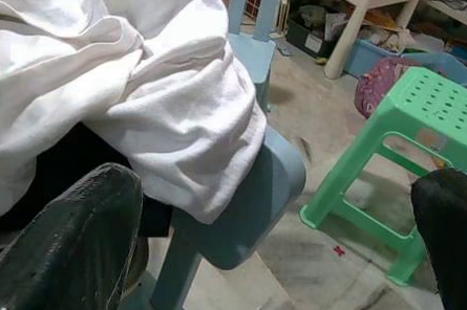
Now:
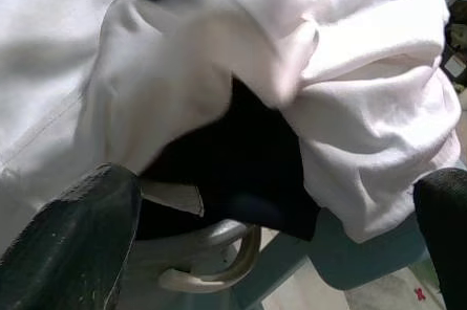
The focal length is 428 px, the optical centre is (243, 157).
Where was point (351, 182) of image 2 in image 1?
[175, 176]
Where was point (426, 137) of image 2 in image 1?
[226, 121]
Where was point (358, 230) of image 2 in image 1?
[201, 214]
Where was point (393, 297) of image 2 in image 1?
[317, 262]
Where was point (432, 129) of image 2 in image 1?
[232, 113]
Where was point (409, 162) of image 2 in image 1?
[217, 145]
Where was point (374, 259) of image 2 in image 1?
[239, 232]
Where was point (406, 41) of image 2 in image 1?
[189, 49]
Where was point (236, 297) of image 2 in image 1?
out of view
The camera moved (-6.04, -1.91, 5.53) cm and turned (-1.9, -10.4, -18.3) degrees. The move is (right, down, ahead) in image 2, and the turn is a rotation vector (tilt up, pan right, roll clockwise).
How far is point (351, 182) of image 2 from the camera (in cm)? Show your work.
Same point in image 1: (175, 176)
Lens distortion: small
Corrected for the turn = (175, 176) rotated by (1.9, 10.4, 18.3) degrees = (252, 152)
Shift in x = 252 - 351 = -99 px
Pixels from centre = 252 - 243 = 9 px
Depth = (focal length × move right - pixels from centre × move ahead) / shift = (428 × (-6.04) - 9 × 5.53) / (-99) = (-2585.12 - 49.77) / (-99) = -2634.89 / (-99) = 26.6 cm
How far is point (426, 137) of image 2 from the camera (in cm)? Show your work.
Same point in image 1: (226, 121)
Lens distortion: small
Corrected for the turn = (226, 121) rotated by (1.9, 10.4, 18.3) degrees = (318, 115)
Shift in x = 318 - 426 = -108 px
Pixels from centre = 318 - 243 = 75 px
Depth = (focal length × move right - pixels from centre × move ahead) / shift = (428 × (-6.04) - 75 × 5.53) / (-108) = (-2585.12 - 414.75) / (-108) = -2999.87 / (-108) = 27.8 cm
